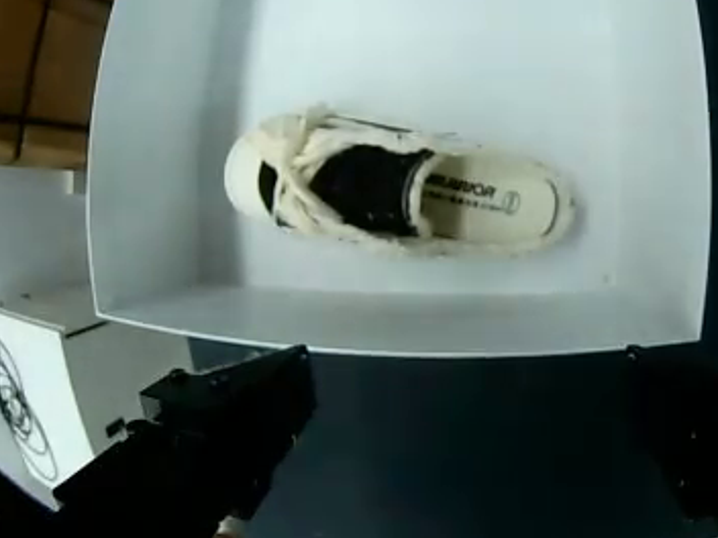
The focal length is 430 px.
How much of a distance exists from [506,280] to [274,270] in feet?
0.647

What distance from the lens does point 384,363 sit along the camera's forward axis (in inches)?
14.38

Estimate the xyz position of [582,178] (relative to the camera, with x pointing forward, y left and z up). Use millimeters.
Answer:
(304, -176, 70)

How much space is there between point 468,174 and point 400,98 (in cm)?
8.7

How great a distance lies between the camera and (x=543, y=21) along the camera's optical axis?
289 millimetres

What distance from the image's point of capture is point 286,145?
272 millimetres

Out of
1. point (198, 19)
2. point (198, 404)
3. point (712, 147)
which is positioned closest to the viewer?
point (198, 404)

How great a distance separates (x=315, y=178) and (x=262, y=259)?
117 mm

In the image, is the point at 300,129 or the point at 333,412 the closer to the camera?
the point at 300,129

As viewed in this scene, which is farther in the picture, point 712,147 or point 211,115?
point 211,115

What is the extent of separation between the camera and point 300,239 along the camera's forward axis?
1.199 feet

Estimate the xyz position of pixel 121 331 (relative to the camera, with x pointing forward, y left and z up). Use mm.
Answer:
(1328, 837, -238)

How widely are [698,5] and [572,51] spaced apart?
0.153 m

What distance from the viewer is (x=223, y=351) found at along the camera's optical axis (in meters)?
0.400

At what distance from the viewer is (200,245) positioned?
388 mm

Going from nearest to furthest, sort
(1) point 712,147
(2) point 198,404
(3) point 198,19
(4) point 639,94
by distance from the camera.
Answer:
1. (2) point 198,404
2. (4) point 639,94
3. (1) point 712,147
4. (3) point 198,19

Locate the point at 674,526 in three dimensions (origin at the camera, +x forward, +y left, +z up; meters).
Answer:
(0.330, -0.324, -0.320)

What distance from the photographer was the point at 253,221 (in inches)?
14.67

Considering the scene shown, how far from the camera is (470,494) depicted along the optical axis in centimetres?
37.1

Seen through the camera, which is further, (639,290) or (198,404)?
(639,290)

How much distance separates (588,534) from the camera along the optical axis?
353 mm

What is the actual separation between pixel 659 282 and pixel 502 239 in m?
0.117

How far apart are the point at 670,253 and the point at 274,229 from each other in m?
0.305
